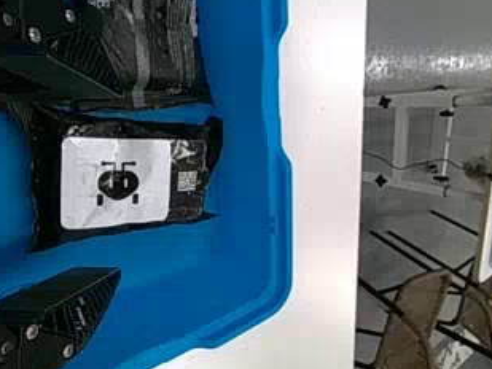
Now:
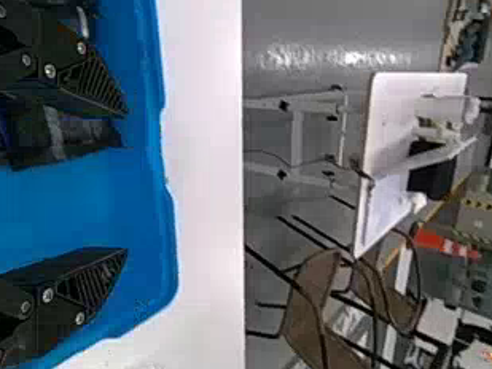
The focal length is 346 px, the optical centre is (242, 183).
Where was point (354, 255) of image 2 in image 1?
[476, 279]
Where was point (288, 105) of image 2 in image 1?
[390, 101]
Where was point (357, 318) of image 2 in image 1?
[462, 357]
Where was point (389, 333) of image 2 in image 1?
out of view
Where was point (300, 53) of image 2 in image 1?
[398, 54]
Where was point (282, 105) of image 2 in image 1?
[382, 102]
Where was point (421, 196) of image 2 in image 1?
out of view
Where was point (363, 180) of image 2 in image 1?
out of view
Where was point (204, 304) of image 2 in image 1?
[310, 319]
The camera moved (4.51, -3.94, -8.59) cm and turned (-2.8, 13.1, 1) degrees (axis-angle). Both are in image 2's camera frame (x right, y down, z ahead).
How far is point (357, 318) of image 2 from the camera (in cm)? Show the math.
In image 1: (462, 357)
Lens distortion: small
With the camera's turn undone = (462, 357) rotated by (2.8, -13.1, -1) degrees = (363, 317)
Disparity in x = 363 − 357 = 6 px, too small to triangulate
Estimated depth ≈ 370.5 cm
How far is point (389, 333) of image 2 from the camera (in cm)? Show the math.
In image 1: out of view, so can't triangulate
Estimated depth ≈ 504.3 cm
